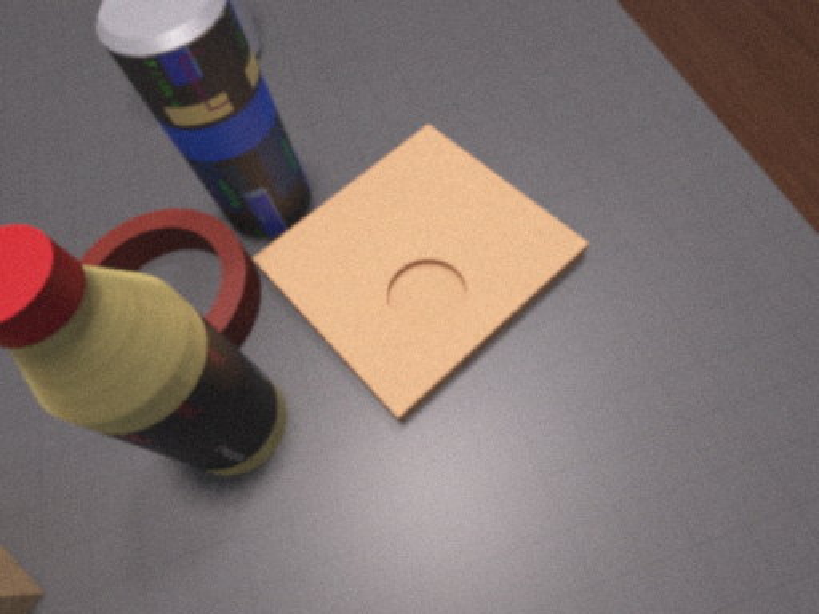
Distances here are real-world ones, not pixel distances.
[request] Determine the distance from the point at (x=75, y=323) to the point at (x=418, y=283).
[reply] roughly 0.169m
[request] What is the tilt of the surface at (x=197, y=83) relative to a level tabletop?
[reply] roughly 90 degrees
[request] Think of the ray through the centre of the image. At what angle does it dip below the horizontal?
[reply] roughly 63 degrees
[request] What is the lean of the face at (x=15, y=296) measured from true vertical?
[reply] roughly 90 degrees
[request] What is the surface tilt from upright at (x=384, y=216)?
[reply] roughly 90 degrees
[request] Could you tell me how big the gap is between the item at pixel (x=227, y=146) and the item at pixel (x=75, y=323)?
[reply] roughly 0.080m
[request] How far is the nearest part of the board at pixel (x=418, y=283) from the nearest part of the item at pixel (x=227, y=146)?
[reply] roughly 0.007m
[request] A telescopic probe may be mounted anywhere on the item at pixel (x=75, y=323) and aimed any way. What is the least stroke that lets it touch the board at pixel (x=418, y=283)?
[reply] roughly 0.033m
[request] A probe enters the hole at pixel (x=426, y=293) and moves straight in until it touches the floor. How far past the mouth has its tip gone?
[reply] roughly 0.006m
